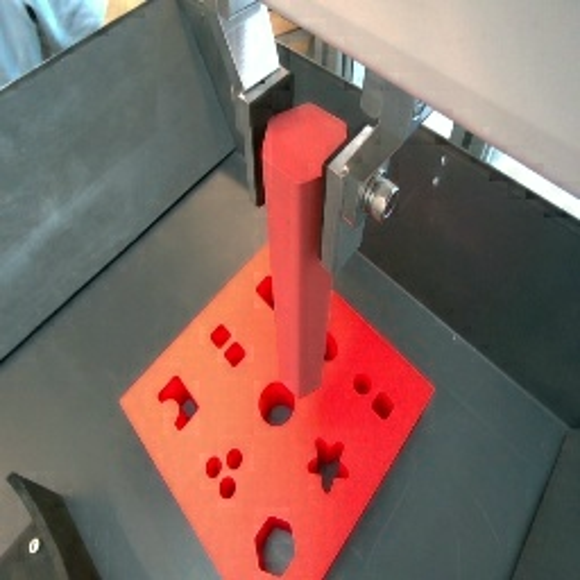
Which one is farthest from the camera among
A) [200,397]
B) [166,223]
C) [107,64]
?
[166,223]

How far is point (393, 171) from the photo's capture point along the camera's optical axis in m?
0.370

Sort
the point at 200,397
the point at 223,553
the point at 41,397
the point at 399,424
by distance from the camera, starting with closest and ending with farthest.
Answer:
the point at 223,553 → the point at 399,424 → the point at 200,397 → the point at 41,397

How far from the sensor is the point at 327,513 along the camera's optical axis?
30.5cm

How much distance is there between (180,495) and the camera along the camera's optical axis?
318 mm

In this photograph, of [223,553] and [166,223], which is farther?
[166,223]

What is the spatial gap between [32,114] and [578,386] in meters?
0.650

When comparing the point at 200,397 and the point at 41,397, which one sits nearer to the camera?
the point at 200,397

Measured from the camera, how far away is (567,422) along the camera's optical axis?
36.8 cm

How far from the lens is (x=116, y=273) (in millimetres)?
498

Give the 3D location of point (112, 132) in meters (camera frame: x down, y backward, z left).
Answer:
(-0.165, -0.489, 0.239)

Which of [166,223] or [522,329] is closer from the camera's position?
[522,329]

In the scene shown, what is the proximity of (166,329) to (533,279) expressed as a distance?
0.402m

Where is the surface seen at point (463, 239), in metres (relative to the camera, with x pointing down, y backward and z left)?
(-0.038, -0.348, -0.178)

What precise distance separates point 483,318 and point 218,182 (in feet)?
1.313

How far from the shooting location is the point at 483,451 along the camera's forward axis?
36.6 cm

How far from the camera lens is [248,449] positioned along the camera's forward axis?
0.333 m

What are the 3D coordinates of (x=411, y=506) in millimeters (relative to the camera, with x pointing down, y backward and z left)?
(161, -348, -127)

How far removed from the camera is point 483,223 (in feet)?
1.057

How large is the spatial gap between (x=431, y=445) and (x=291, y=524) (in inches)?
6.61

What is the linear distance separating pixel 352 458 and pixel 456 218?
199mm

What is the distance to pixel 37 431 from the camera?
1.326 ft

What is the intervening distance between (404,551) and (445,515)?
0.050 m
